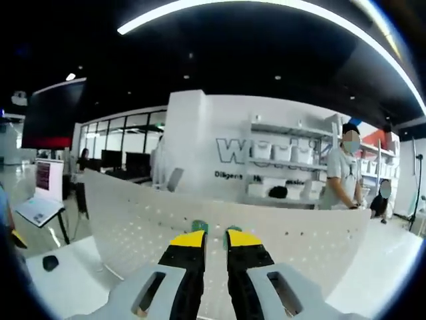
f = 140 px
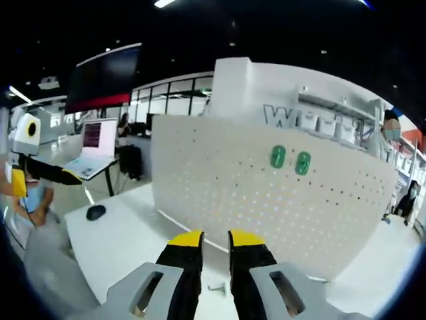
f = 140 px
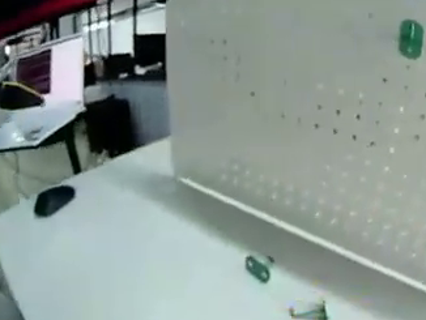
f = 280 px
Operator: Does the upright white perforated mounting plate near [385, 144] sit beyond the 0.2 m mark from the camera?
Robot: yes
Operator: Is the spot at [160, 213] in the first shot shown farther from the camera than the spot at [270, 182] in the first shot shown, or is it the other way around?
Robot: the spot at [270, 182] in the first shot shown
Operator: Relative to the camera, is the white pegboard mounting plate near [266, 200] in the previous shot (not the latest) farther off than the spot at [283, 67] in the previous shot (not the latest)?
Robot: no
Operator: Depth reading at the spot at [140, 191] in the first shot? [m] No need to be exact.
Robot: approximately 0.23 m
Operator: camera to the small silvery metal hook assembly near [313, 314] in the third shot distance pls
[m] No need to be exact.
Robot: approximately 0.27 m
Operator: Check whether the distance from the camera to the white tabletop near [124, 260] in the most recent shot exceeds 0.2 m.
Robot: yes
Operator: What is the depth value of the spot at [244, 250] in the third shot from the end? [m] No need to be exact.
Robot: approximately 0.08 m
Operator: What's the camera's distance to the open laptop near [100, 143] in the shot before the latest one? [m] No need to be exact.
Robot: approximately 0.64 m
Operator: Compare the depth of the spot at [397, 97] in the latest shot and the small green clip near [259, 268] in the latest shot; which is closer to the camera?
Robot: the spot at [397, 97] in the latest shot
